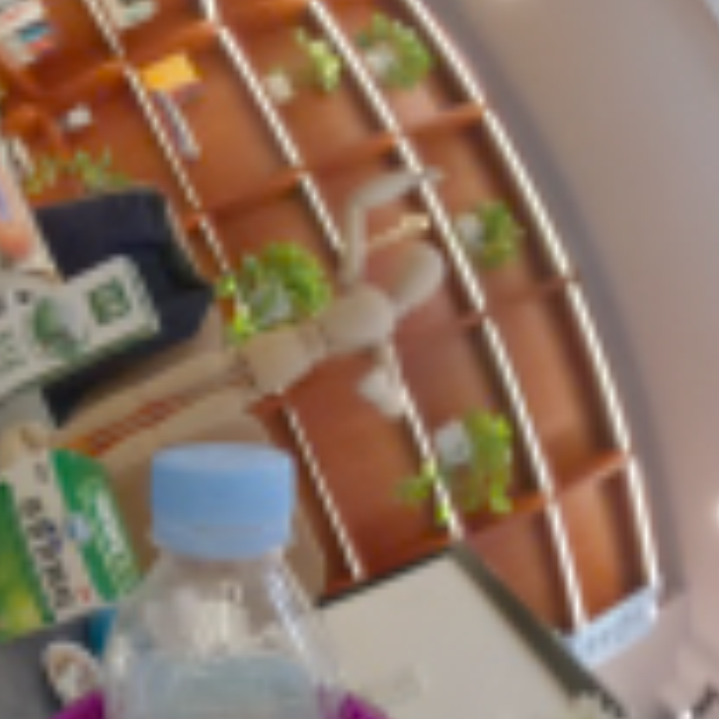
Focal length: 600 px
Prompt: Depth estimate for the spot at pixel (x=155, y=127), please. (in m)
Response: The spot at pixel (x=155, y=127) sits about 2.249 meters away.

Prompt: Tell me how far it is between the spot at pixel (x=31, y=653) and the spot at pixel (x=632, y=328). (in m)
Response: approx 2.514 meters

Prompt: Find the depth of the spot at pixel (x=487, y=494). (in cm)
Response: Depth: 224.2 centimeters.

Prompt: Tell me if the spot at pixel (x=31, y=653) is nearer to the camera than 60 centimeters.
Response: yes

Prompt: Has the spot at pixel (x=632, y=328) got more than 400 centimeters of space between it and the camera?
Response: no

